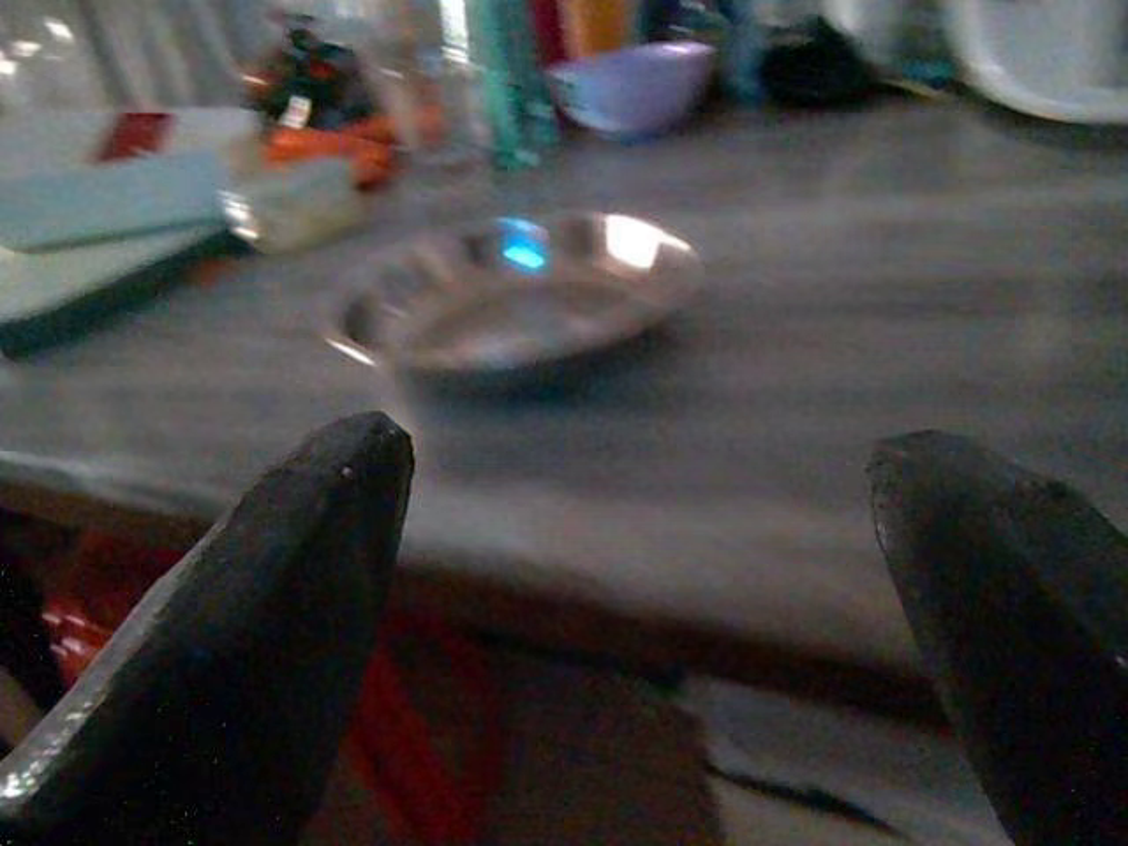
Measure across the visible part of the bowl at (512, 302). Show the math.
True span ≈ 13.7 cm
Endpoints: (330, 316), (698, 288)
Span in pixels = √((698 − 330)² + (316 − 288)²) = 369 px
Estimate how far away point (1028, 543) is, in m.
0.07
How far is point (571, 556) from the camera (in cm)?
18.1
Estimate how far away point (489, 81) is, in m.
0.51
